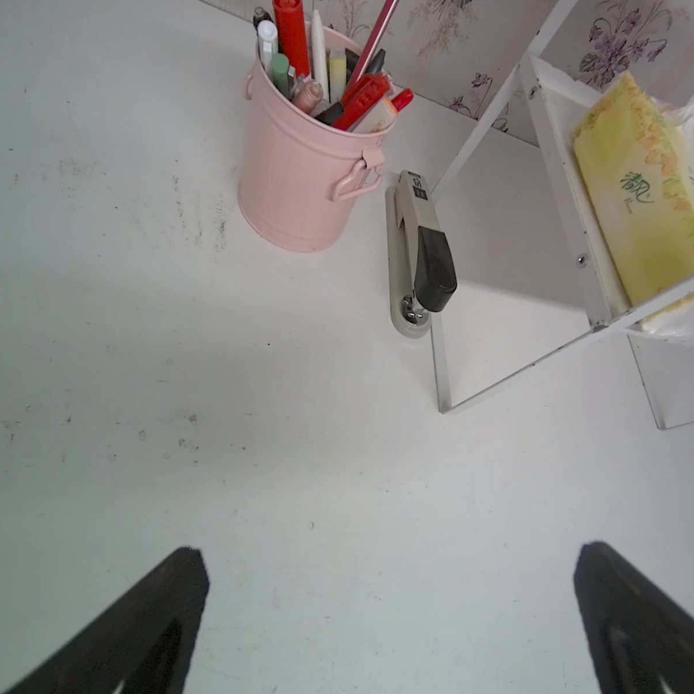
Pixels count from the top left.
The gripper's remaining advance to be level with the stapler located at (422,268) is 235 millimetres.
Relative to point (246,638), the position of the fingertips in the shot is higher.
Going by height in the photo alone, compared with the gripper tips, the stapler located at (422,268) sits higher.
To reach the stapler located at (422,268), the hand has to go right.
